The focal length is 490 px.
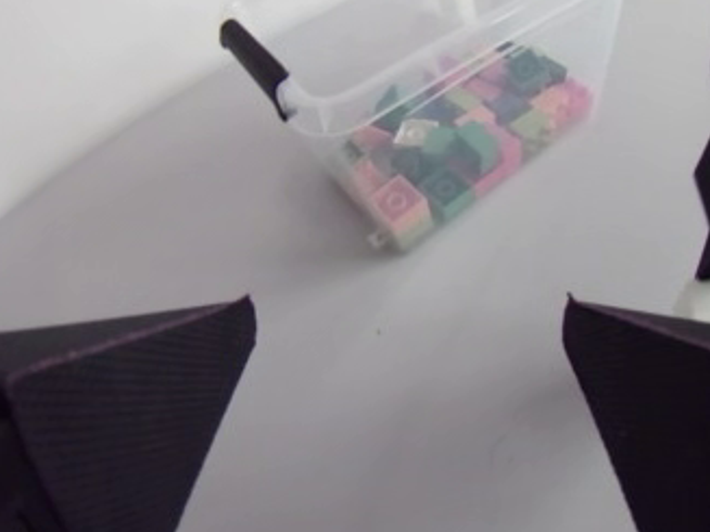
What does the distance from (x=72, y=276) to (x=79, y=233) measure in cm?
6.3

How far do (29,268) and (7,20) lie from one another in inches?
11.76

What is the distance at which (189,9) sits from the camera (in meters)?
0.54

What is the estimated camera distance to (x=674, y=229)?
1.052 ft

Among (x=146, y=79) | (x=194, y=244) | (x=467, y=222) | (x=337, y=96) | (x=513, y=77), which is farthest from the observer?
(x=146, y=79)

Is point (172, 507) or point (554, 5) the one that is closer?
point (172, 507)

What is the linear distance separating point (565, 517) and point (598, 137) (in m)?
0.31

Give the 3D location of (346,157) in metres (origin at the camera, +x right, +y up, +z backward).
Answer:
(-0.005, 0.060, -0.269)

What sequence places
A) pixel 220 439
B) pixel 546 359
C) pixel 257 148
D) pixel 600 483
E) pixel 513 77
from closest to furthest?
pixel 600 483 → pixel 513 77 → pixel 546 359 → pixel 220 439 → pixel 257 148

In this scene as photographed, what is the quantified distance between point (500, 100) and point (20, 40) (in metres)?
0.56

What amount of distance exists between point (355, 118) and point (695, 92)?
1.233 ft

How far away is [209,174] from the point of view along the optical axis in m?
0.50

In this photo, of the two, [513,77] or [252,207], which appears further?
[252,207]

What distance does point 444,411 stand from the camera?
1.021 ft

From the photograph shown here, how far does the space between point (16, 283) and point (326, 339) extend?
425 millimetres

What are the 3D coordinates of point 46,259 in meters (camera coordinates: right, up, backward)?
(-0.372, -0.007, -0.512)

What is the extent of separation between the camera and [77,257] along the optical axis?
0.50 meters

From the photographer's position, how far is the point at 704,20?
422mm

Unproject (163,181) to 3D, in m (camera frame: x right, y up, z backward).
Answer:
(-0.215, 0.088, -0.517)

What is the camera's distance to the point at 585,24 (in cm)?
28.1

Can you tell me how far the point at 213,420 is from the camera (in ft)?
0.32

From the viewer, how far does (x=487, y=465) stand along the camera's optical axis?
0.934 feet

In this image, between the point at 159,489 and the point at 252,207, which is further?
the point at 252,207
